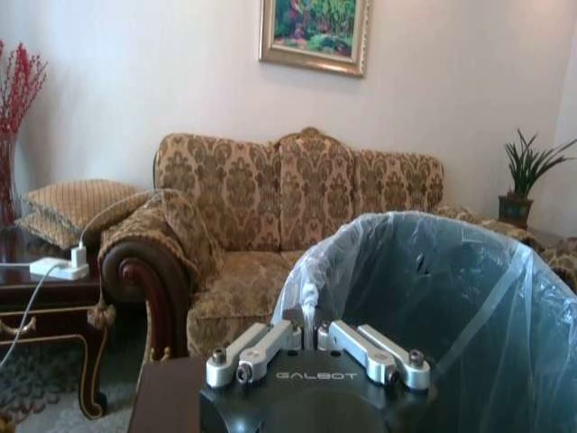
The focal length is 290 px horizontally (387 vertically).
Operator: In this picture, how far from the camera is pixel (111, 365)? Answer in a sentence.
Robot: Its depth is about 1.54 meters.
Operator: Camera-to-side table seen at (45, 294) range? Answer in a sentence.
Robot: I'd say 1.17 meters.
Operator: Which is the more faraway one, pixel (114, 211) or pixel (91, 354)? Tell me briefly.
Robot: Pixel (114, 211).
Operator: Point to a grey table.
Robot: I don't see any grey table in this image.
